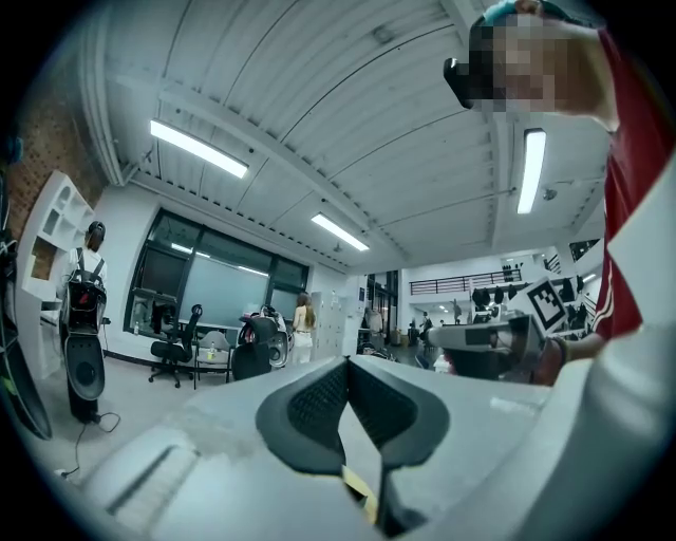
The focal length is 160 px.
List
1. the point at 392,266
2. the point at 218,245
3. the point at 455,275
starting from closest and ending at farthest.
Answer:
the point at 218,245
the point at 392,266
the point at 455,275

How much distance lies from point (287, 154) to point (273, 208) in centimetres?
122.2

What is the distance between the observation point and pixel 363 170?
164.5 cm

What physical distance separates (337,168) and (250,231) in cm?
209.3

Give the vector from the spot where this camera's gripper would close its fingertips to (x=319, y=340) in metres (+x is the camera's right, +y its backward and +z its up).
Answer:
(-0.465, -3.108, -1.370)

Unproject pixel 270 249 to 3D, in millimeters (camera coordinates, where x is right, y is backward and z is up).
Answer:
(-1588, -3408, 548)

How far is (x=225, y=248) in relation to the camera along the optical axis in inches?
109.99

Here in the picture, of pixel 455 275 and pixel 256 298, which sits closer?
pixel 256 298

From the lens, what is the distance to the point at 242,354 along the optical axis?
0.66m

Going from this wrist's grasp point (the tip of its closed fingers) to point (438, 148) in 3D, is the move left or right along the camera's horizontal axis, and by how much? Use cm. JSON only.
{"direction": "right", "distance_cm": 97.4}

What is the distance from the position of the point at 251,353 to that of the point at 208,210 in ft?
9.21

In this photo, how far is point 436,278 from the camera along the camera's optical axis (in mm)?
5167

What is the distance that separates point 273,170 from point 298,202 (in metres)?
0.64

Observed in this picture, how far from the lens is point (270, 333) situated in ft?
2.84

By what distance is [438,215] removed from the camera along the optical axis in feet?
7.07

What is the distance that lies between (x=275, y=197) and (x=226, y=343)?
7.785 feet

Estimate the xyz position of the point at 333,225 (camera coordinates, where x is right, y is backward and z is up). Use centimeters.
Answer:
(-10.9, -218.0, 68.4)

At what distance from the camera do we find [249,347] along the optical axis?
2.516ft

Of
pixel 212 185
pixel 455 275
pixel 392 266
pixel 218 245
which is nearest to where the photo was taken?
pixel 212 185

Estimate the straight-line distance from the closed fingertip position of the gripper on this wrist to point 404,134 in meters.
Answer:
1.82

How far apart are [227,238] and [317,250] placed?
207.8 cm

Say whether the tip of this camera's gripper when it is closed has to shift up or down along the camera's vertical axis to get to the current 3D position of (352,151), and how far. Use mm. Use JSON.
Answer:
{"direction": "up", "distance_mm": 1339}

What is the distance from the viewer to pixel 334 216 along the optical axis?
2.55 metres

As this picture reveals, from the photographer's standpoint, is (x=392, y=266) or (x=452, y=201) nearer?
(x=452, y=201)

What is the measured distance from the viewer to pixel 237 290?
286.9 cm

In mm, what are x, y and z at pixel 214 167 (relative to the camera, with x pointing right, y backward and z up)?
(-1697, -1566, 1438)

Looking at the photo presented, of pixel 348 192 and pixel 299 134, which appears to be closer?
pixel 299 134
